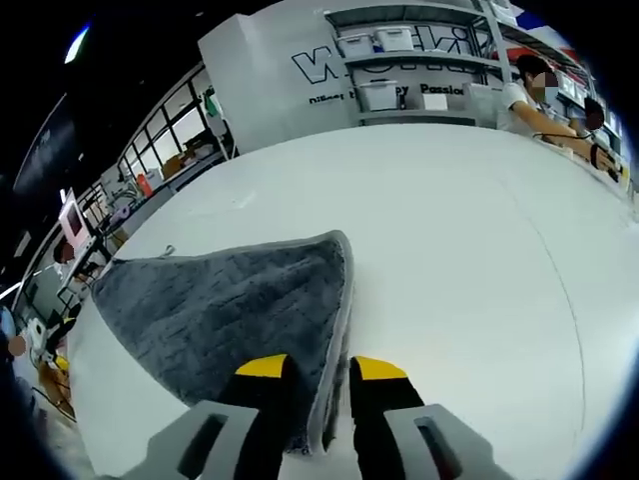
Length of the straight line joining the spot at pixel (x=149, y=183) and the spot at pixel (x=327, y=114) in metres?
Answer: 2.23m
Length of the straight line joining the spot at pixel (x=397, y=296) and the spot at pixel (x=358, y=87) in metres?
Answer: 2.26m
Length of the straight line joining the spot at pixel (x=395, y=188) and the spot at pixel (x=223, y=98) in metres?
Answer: 2.91m
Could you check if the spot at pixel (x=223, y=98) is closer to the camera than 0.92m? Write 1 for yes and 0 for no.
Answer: 0
